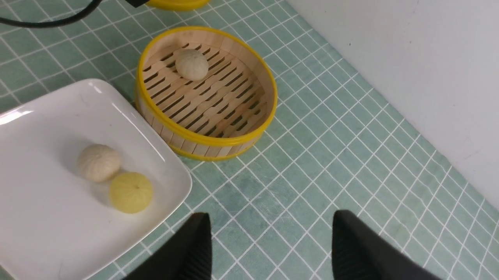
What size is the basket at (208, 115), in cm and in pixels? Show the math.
True size: about 22.7 cm
Opposite edges: (156, 37), (253, 143)
Size in the image = sqrt((253 - 156)^2 + (143 - 37)^2) = 144 px
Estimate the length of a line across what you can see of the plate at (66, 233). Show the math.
True size: about 24.6 cm
Opposite edges: (14, 109), (121, 255)
Size in the image = sqrt((121 - 14)^2 + (255 - 109)^2) = 181 px
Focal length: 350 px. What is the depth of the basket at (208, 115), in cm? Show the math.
Distance from the camera = focal length * true size / size in the image = 350 * 22.7 / 144 = 55.2 cm
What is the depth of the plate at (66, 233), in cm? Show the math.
Distance from the camera = focal length * true size / size in the image = 350 * 24.6 / 181 = 47.6 cm
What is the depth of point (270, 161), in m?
0.61
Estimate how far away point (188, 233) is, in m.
0.10
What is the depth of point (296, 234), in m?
0.56
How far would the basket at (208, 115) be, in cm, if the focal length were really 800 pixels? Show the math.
Distance from the camera = focal length * true size / size in the image = 800 * 22.7 / 144 = 126.1 cm
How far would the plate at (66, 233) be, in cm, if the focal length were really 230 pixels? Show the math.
Distance from the camera = focal length * true size / size in the image = 230 * 24.6 / 181 = 31.3 cm
